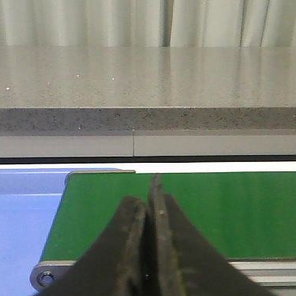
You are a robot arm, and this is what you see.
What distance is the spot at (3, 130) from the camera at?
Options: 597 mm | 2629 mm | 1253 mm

597 mm

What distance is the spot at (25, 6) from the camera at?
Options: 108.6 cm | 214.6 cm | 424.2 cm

108.6 cm

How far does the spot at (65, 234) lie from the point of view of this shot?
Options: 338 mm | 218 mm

338 mm

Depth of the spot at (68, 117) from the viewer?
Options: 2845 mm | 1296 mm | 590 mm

590 mm

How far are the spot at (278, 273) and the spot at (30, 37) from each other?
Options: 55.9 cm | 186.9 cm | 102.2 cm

102.2 cm

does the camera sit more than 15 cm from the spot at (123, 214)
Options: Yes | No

No

